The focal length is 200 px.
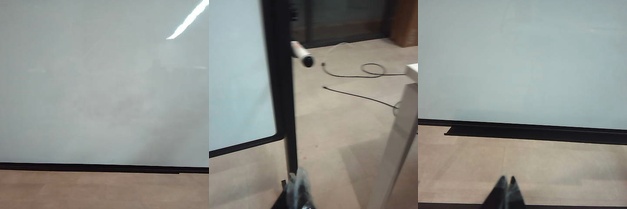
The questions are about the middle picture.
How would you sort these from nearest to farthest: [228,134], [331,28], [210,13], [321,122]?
[210,13], [228,134], [321,122], [331,28]

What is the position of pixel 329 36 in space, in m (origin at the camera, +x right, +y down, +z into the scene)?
(0.196, -0.847, 2.446)

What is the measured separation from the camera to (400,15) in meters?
2.325

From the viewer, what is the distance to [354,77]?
1909mm

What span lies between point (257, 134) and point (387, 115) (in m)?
1.257

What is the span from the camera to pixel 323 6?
87.74 inches

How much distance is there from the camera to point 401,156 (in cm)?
54.9

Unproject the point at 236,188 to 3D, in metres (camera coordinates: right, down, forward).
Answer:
(-0.402, 0.434, 1.040)

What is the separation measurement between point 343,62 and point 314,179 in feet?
4.800

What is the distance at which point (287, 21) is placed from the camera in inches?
10.24

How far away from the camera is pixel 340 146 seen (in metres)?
1.214

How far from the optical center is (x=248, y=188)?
1.036 metres

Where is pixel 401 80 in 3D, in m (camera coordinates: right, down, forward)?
(0.817, -0.221, 1.844)

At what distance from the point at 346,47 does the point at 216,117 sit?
2396 mm

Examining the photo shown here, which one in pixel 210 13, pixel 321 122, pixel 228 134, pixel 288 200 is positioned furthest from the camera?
pixel 321 122

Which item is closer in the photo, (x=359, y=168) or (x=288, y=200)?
(x=288, y=200)

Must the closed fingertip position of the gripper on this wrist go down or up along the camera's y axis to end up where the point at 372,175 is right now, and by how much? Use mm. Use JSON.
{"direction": "down", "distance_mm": 341}

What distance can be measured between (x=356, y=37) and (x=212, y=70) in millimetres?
2509

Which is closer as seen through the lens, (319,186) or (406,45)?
(319,186)

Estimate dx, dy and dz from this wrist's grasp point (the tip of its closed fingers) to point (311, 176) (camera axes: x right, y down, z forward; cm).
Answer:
(-0.2, 34.5, 95.7)

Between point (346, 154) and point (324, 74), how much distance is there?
39.32 inches

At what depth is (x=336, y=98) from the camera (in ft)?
5.357

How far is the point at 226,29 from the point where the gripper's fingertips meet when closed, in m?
0.231

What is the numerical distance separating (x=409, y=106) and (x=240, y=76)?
0.389 meters

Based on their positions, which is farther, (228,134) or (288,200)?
(228,134)

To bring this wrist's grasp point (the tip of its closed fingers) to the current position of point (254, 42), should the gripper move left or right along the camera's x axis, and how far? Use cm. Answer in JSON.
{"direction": "left", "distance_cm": 7.3}

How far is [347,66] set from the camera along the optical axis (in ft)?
6.891
